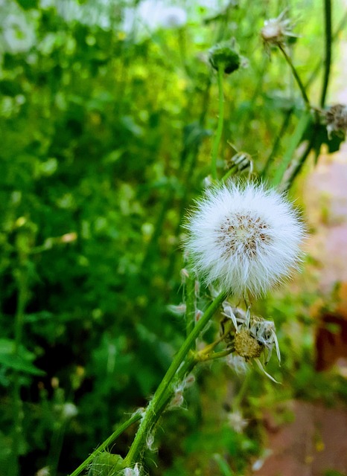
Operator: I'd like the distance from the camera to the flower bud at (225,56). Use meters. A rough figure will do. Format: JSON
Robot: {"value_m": 0.24}
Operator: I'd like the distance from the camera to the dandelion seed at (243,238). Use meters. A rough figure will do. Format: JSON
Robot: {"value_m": 0.20}
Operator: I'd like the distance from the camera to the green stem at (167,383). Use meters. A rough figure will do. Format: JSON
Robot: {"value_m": 0.19}
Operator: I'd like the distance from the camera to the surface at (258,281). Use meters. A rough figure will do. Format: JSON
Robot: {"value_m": 0.19}
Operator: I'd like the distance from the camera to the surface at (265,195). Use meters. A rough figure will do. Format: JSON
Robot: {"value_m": 0.21}
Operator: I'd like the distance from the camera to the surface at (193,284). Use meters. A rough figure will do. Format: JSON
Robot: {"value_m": 0.22}
